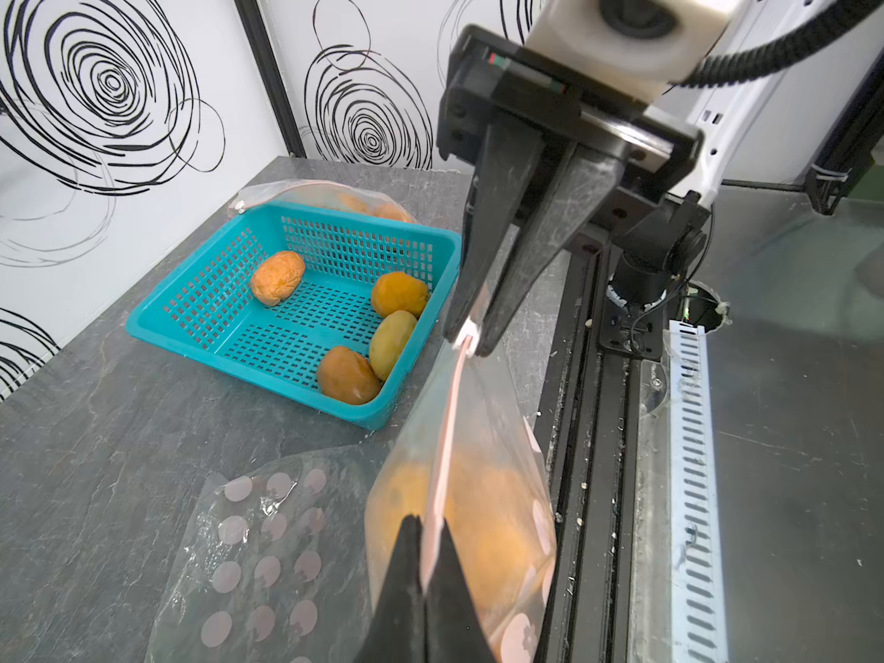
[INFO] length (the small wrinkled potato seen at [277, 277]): 8.6 cm
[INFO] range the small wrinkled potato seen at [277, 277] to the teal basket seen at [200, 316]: 11.2 cm
